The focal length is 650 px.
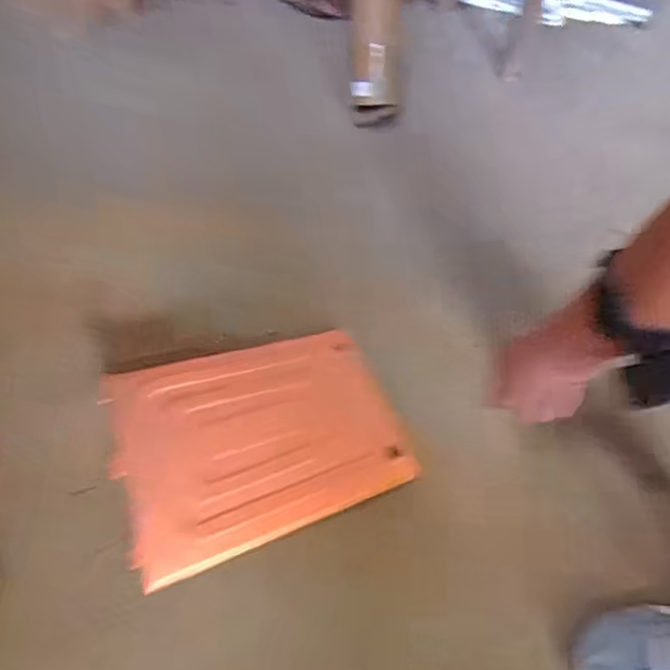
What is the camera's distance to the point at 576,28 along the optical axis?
5.278ft

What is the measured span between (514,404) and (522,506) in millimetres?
237

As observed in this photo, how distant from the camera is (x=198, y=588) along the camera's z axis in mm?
747

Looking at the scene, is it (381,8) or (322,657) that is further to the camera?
(381,8)

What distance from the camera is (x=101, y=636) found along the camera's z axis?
2.291 ft

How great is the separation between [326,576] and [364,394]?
0.738 ft

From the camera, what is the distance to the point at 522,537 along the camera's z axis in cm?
79.0

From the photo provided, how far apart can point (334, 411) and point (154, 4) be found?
3.567 ft

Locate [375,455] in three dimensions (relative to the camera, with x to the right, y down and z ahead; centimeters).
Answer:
(5.0, 14.7, 79.3)

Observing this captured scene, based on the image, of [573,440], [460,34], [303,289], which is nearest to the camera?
[573,440]

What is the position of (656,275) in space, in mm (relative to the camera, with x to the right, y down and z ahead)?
(196, -36, 398)

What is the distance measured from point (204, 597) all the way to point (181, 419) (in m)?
0.21

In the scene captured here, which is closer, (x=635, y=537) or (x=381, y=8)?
(x=635, y=537)

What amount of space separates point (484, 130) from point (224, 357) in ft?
3.07

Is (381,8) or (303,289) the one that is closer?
(303,289)

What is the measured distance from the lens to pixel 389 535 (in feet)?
2.57

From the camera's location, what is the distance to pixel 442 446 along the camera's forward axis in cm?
80.8

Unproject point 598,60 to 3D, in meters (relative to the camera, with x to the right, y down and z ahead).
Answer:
(0.646, -0.673, 1.593)

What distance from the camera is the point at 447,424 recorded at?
0.82m

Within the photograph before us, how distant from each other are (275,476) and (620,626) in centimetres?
41.0

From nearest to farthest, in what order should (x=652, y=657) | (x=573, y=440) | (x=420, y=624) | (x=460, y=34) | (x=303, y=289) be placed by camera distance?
(x=652, y=657), (x=420, y=624), (x=573, y=440), (x=303, y=289), (x=460, y=34)

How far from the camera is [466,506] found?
0.80 metres

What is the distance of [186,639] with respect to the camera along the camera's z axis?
72.0 centimetres
